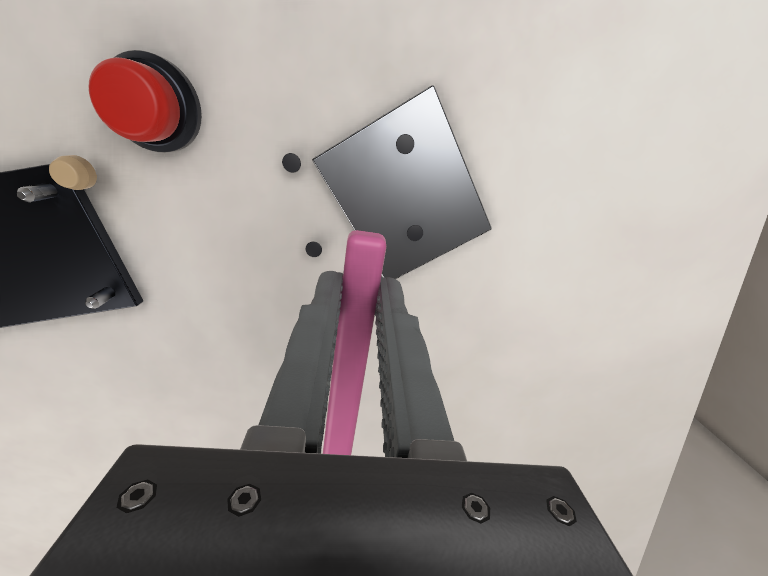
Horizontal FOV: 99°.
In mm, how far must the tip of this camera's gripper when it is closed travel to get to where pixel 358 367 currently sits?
41

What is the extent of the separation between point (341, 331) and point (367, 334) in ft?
0.043

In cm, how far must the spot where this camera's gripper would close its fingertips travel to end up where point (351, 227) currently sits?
16.8

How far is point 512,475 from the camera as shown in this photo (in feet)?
0.198

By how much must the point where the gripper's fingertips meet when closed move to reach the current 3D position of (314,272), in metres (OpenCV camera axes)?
(-0.060, -0.017, 0.174)

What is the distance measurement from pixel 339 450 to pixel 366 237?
134 mm

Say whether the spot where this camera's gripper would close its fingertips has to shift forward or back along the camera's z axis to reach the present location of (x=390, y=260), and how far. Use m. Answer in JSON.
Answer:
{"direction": "forward", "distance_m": 0.164}

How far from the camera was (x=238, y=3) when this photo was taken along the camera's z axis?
0.245 m

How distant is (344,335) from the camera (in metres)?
0.163

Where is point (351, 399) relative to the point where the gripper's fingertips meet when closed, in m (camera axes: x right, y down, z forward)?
(-0.005, 0.061, 0.014)

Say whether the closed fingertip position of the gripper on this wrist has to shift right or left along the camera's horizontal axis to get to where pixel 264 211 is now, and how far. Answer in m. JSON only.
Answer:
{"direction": "left", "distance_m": 0.101}

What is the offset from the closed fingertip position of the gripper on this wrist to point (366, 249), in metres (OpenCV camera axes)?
(0.005, -0.018, -0.023)

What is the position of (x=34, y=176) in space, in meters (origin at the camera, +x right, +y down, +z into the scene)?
(-0.297, -0.095, 0.277)

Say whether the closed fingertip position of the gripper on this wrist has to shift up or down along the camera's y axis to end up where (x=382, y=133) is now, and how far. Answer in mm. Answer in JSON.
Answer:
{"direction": "up", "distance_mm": 134}

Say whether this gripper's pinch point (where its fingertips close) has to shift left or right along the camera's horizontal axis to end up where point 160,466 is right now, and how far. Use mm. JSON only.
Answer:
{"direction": "left", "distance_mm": 23}

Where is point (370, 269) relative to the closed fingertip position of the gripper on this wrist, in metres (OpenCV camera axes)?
(0.006, -0.009, -0.019)

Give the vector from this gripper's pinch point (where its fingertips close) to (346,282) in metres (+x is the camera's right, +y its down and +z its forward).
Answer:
(-0.005, -0.003, -0.016)

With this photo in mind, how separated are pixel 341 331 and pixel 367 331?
0.042 ft

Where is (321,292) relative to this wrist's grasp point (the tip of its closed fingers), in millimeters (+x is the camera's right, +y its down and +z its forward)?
(-14, 1, -28)

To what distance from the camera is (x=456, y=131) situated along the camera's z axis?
0.291m
